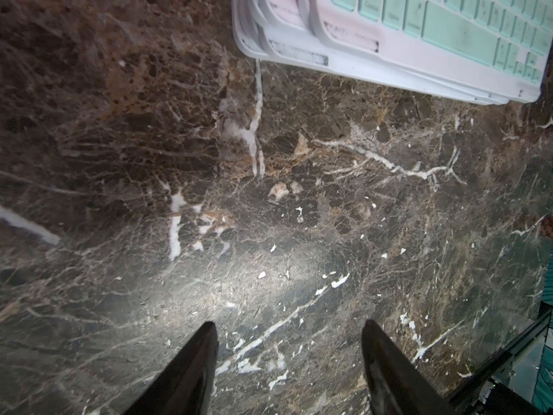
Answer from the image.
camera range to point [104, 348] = 14 centimetres.
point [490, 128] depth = 28 centimetres.
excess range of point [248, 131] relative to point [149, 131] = 2 centimetres.
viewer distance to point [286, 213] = 18 centimetres.
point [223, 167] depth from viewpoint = 15 centimetres.
